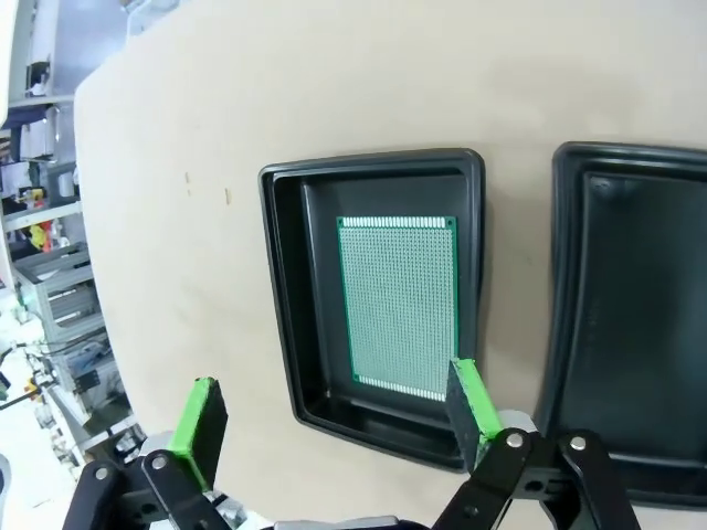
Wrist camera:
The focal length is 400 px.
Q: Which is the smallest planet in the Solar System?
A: Mercury
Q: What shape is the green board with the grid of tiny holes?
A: The green board is rectangular.
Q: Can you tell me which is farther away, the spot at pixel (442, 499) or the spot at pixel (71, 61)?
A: The spot at pixel (71, 61) is further.
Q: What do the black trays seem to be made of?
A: Black plastic
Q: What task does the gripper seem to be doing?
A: It seems to be picking up a circuit board from a tray or placing it there.
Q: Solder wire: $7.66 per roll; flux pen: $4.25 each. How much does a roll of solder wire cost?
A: A roll of solder wire costs $7.66.
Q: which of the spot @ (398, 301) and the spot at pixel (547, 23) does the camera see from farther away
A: The spot @ (398, 301) is more distant.
